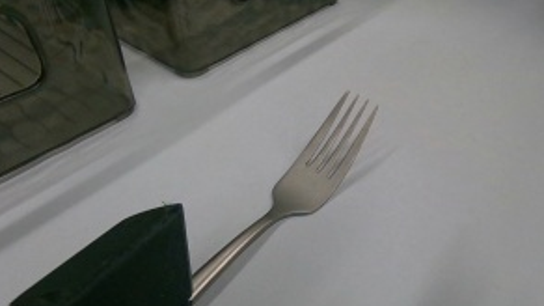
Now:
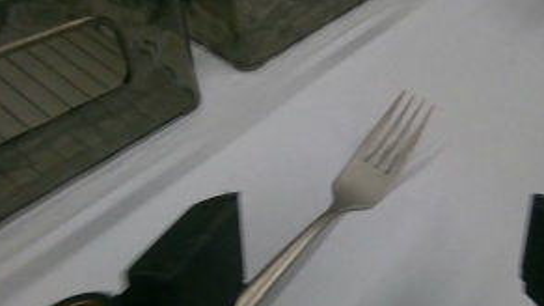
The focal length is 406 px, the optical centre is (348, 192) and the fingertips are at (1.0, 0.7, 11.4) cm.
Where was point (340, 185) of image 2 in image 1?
[280, 190]
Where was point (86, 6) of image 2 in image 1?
out of view
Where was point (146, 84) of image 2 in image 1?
[69, 86]
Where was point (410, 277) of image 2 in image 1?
[352, 284]
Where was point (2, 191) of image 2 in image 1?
out of view
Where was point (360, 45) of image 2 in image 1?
[309, 53]
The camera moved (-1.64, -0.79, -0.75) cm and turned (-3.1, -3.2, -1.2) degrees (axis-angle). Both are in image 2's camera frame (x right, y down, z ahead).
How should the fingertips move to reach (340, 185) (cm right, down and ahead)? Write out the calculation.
Match in image 1: (280, 190)
Lens distortion: small
Without the rotation = (280, 190) rotated by (3.1, 3.2, 1.2) degrees = (303, 167)
Shift in x = 303 − 340 = -37 px
Pixels from centre = 303 − 348 = -45 px
Depth = (focal length × move right − pixels from centre × move ahead) ÷ shift = (406 × (-1.64) − (-45) × (-0.75)) ÷ (-37) = (-665.84 − 33.75) ÷ (-37) = -699.59 ÷ (-37) = 18.9 cm
Right of the camera = (x − centre x) × depth ÷ focal length = (340 − 348) × 18.9 ÷ 406 = -0.4 cm
Down from the camera = (y − centre y) × depth ÷ focal length = (185 − 192) × 18.9 ÷ 406 = -0.3 cm
Offset = (right, down, depth) − fingertips = (-0.4, -0.3, 18.9) − (1.0, 0.7, 11.4) = (-1.4, -1.0, 7.5) cm
Would the fingertips close on that exact spot? no
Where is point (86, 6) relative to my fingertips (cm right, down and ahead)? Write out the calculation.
Match in image 1: out of view, so can't triangulate
Estimated depth ≈ 14.1 cm
Right of the camera = (x − centre x) × depth ÷ focal length = (86 − 348) × 14.1 ÷ 406 = -9.1 cm
Down from the camera = (y − centre y) × depth ÷ focal length = (6 − 192) × 14.1 ÷ 406 = -6.5 cm
Offset = (right, down, depth) − fingertips = (-9.1, -6.5, 14.1) − (1.0, 0.7, 11.4) = (-10.1, -7.2, 2.7) cm
Would the fingertips close on that exact spot? no
